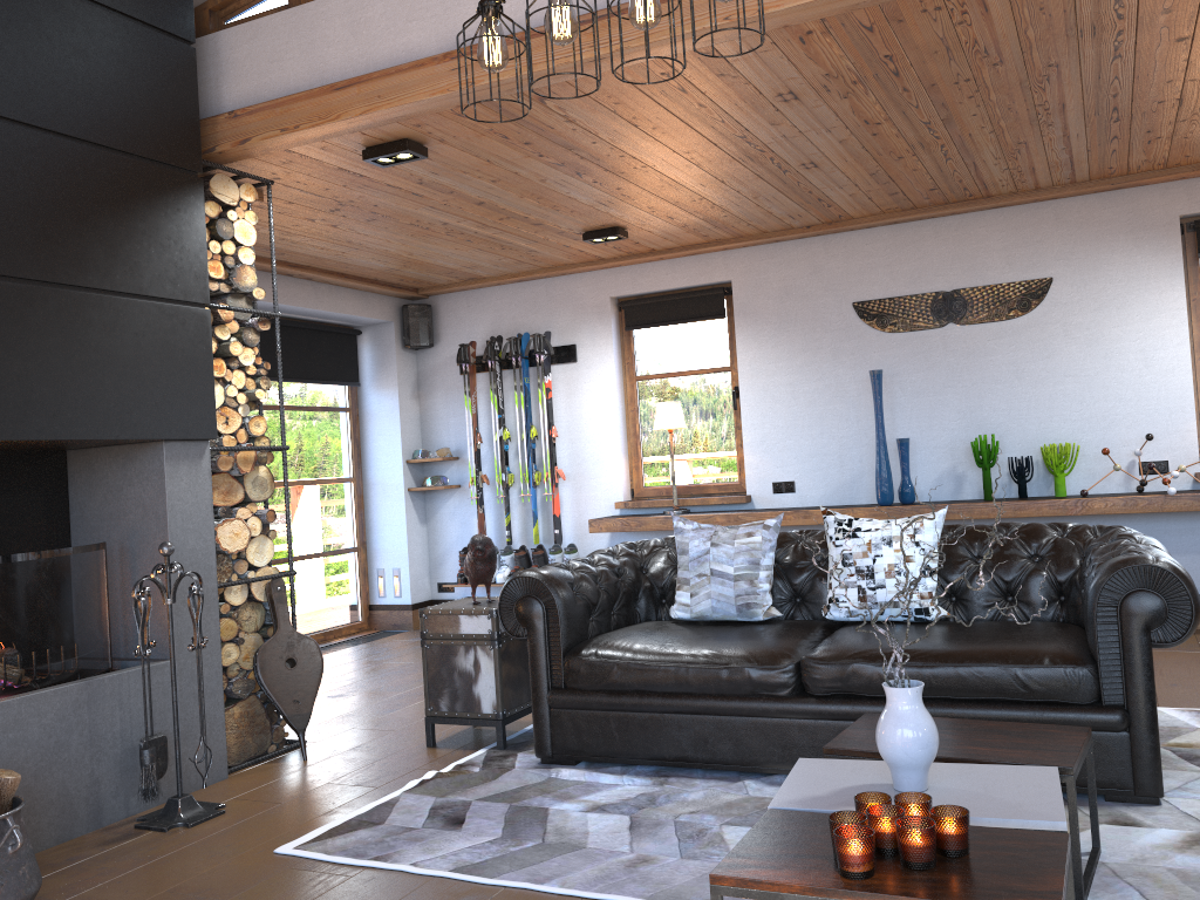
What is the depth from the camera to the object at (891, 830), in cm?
212.1
